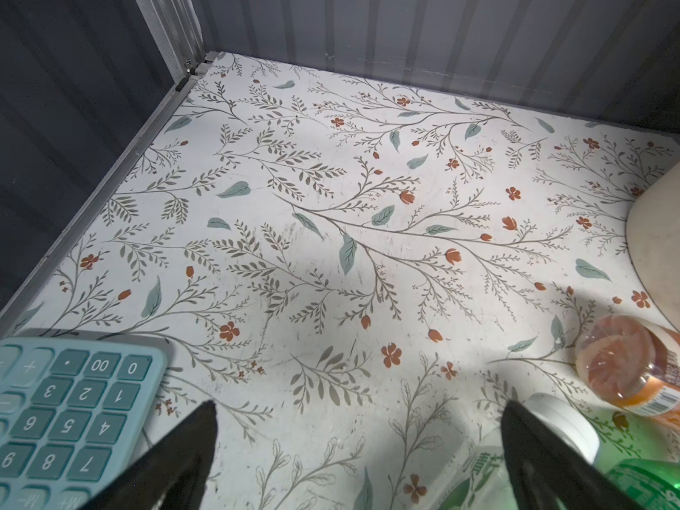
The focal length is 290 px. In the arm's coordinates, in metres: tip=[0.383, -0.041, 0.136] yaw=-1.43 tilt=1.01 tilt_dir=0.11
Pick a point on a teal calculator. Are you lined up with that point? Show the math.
Teal calculator: at (37, 419)
Where the gripper would land, going straight down: (346, 432)
Error right in the picture ≈ -0.187 m
Error up in the picture ≈ 0.007 m
Picture right, in the arm's axes = (cos(yaw), sin(yaw)) = (cos(-1.43), sin(-1.43)) = (0.140, -0.990)
Picture up, in the arm's axes = (-sin(yaw), cos(yaw)) = (0.990, 0.140)
Move = error right × picture right + error up × picture up = -0.187 × (0.140, -0.990) + 0.007 × (0.990, 0.140) = (-0.019, 0.186) m
New position = tip + move = (0.383, -0.041) + (-0.019, 0.186) = (0.364, 0.145) m
Length of the move = √((-0.019)² + 0.186²) = 0.187 m
Lined up (within 0.02 m)? 0.187 ≥ 0.02, so no
